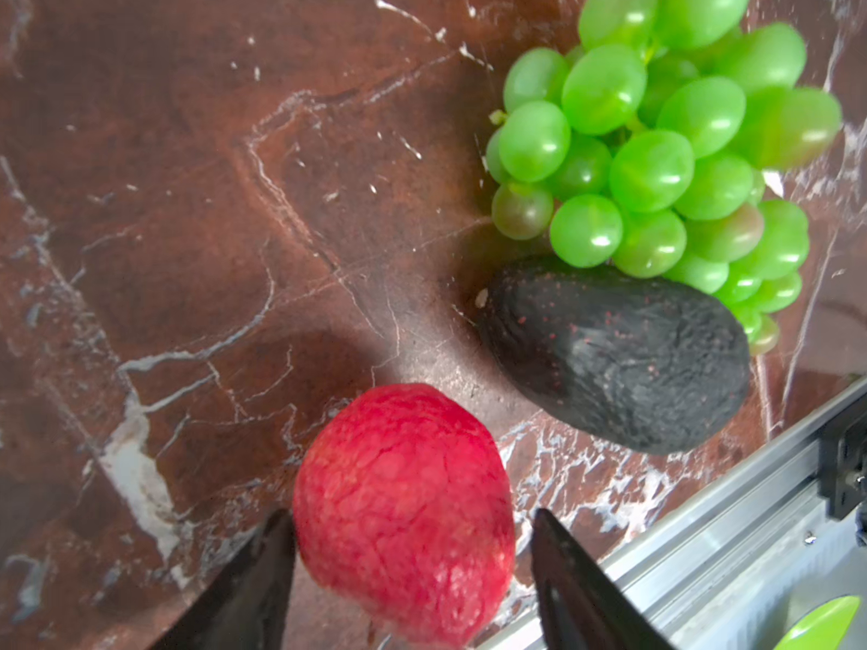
**To tow the dark blackish-green avocado toward the nearer side edge of the picture, do you pull it right?**
yes

**If the image were rotated a full 360 degrees, which side would the dark blackish-green avocado be on, right or left?**
right

